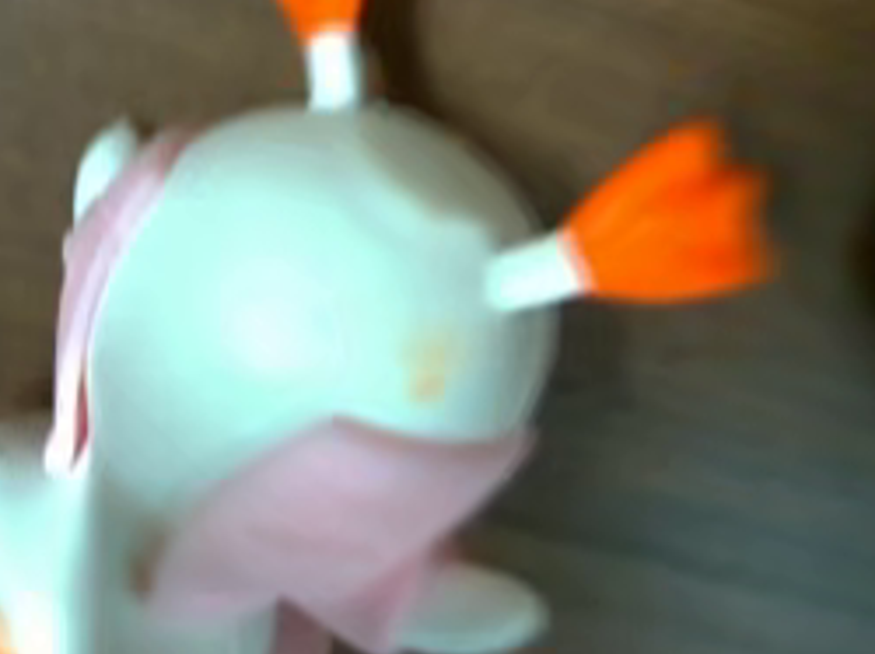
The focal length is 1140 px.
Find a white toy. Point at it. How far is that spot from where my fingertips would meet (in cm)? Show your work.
Where the fingertips would meet: pixel (435, 618), depth ≈ 9.5 cm
White toy: pixel (316, 271), depth ≈ 10.8 cm
Ahead = object depth − fingertip depth = 10.8 − 9.5 = 1.3 cm
Right of the fingertips ≈ -1.1 cm
Down from the fingertips ≈ -2.9 cm
Straight-line distance = √(ahead² + right² + down²) = √(1.3² + (-1.1)² + (-2.9)²) = 3.4 cm
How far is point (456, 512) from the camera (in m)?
0.12
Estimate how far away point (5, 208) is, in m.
0.15
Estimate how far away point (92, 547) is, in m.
0.12
